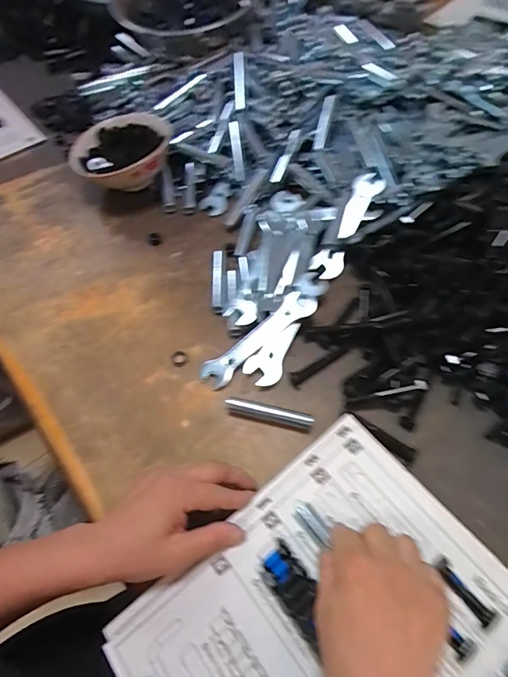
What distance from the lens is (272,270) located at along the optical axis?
1.692 ft

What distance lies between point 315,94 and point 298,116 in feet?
0.143

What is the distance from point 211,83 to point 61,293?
0.411m

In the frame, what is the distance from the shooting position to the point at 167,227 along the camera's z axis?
59.0 cm

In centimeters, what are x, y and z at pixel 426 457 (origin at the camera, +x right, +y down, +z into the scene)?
(17.2, 11.8, 41.6)

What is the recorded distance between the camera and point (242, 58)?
65.4 cm

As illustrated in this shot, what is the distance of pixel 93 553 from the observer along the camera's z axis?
0.322 metres

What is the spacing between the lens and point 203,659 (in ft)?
1.048

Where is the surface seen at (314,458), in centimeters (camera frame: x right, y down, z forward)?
(5.8, 11.4, 39.7)

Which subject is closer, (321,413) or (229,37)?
(321,413)

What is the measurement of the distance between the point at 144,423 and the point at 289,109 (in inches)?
19.85

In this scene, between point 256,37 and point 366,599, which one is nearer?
point 366,599

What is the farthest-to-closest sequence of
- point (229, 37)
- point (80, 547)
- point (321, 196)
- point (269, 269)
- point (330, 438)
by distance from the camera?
point (229, 37) > point (321, 196) > point (269, 269) > point (330, 438) > point (80, 547)

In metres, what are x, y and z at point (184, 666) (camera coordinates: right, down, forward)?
(-0.052, 0.248, 0.317)

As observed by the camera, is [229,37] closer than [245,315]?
No

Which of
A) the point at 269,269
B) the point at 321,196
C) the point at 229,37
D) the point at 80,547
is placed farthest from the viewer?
the point at 229,37

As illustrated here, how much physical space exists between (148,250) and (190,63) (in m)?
0.354

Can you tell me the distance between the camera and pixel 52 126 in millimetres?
734

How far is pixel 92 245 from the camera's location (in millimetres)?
586

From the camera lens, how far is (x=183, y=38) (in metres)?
0.692

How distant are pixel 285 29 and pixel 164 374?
0.617 metres

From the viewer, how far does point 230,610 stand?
0.337 metres

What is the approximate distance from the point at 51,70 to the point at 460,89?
0.805 metres
